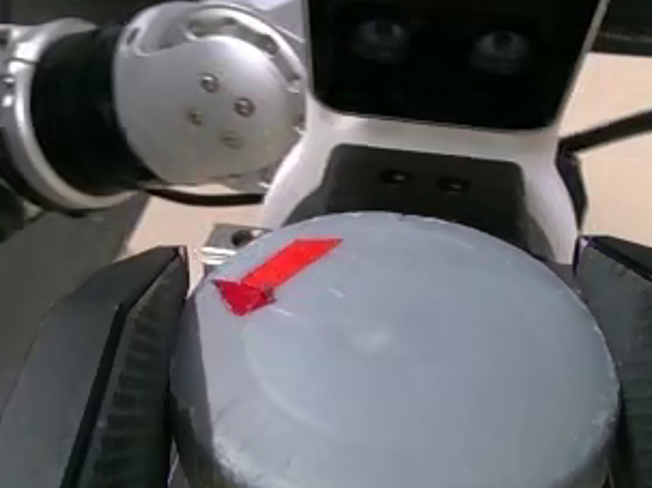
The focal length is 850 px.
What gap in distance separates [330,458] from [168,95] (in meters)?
0.189

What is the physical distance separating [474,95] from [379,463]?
0.080 m

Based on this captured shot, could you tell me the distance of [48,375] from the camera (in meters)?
0.069

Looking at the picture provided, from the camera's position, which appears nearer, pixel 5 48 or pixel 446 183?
pixel 446 183

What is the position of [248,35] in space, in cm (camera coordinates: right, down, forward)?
(-2.2, -5.7, 22.9)

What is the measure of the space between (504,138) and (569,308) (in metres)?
0.064

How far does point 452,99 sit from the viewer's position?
0.138m

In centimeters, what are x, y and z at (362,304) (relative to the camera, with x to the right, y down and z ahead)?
(0.3, 0.6, 8.4)

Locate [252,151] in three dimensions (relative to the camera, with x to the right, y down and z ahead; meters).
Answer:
(-0.022, -0.027, 0.246)

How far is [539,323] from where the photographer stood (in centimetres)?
8.3

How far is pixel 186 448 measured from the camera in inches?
3.08

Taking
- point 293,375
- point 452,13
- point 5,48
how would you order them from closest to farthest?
1. point 293,375
2. point 452,13
3. point 5,48

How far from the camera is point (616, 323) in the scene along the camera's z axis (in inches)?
3.58

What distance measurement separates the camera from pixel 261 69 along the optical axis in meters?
0.230

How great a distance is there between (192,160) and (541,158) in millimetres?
136

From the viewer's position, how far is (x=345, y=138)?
0.487 feet

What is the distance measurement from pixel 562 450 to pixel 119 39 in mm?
214

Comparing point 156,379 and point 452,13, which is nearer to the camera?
point 156,379

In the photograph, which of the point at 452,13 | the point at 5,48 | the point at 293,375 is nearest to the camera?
the point at 293,375

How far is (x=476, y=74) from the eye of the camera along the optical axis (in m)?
0.131

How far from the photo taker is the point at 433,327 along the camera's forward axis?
81 mm

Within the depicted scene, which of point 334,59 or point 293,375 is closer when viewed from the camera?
point 293,375

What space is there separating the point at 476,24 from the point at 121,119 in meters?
0.160
